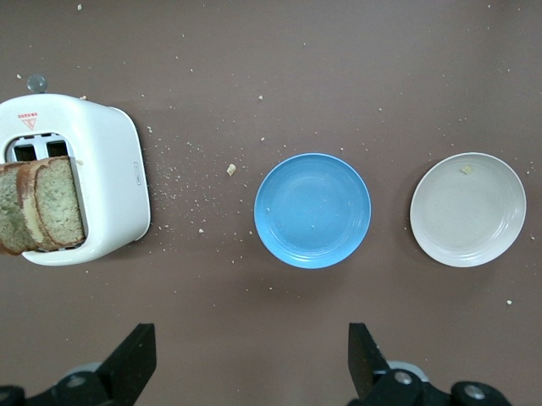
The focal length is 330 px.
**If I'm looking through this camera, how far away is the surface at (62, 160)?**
Around 40.3 cm

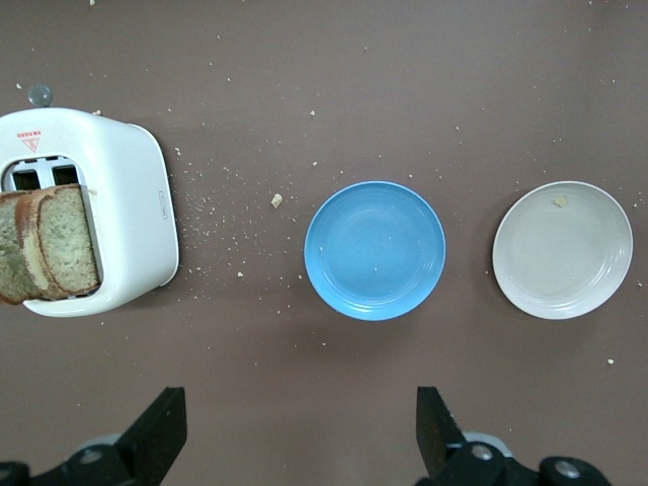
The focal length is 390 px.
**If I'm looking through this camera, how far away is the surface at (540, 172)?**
Around 55.1 cm

